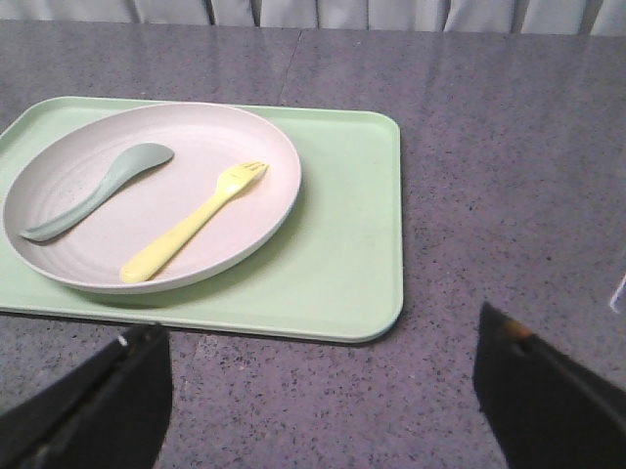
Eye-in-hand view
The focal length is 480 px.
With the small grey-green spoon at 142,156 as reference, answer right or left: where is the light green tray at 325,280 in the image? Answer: Right.
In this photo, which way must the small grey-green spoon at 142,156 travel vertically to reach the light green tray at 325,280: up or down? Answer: Down.
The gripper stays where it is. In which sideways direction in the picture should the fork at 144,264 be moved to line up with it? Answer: Right.
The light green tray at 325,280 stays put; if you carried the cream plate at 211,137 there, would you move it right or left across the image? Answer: Right.
